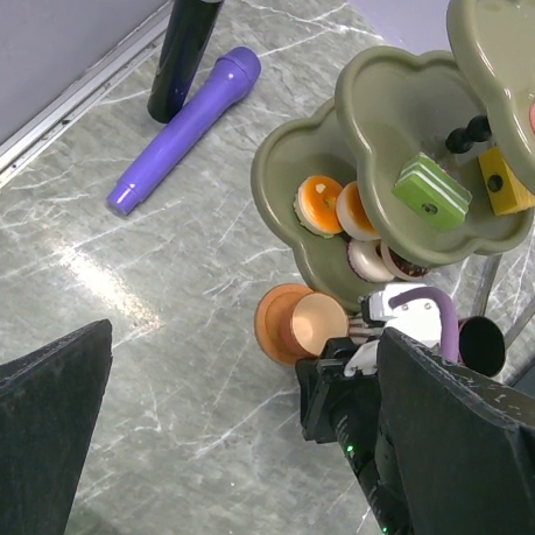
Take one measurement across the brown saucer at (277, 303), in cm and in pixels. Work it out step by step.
Actual span: about 8.3 cm
Edges: (272, 359), (286, 285)
Span in the image = sqrt((286 - 272)^2 + (359 - 285)^2) = 75 px
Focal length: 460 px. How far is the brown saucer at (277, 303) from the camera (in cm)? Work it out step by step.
Distance = focal length * actual span / span in the image = 460 * 8.3 / 75 = 50.9 cm
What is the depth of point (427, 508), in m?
0.10
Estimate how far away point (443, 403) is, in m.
0.10
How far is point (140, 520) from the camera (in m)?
0.42
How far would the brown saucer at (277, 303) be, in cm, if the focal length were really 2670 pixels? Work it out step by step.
Distance = focal length * actual span / span in the image = 2670 * 8.3 / 75 = 295.5 cm
